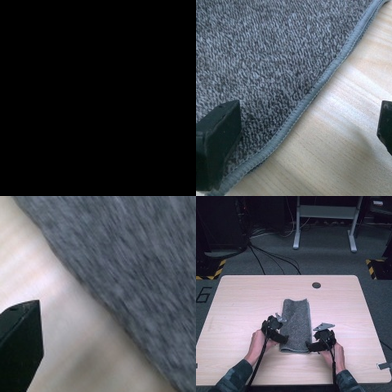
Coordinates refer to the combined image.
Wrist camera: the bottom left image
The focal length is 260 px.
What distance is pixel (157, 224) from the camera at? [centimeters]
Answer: about 12.9 centimeters
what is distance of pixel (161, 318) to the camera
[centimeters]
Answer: about 11.4 centimeters
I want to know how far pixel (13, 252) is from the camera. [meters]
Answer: about 0.144 meters
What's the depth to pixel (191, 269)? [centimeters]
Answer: about 11.8 centimeters
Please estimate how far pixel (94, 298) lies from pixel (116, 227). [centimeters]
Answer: about 3.8 centimeters
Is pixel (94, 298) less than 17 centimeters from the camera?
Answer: yes
